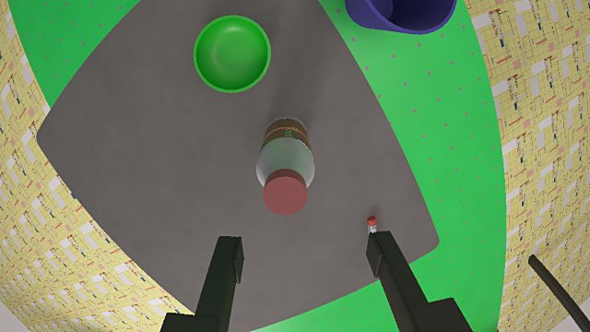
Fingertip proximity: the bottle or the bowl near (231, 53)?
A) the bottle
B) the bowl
A
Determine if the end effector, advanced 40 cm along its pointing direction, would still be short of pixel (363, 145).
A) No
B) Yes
A
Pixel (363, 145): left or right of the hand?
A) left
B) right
B
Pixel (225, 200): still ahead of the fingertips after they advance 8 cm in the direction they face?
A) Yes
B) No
A
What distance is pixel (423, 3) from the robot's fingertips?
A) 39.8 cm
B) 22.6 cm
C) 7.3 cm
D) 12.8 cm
B
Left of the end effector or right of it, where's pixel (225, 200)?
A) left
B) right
A
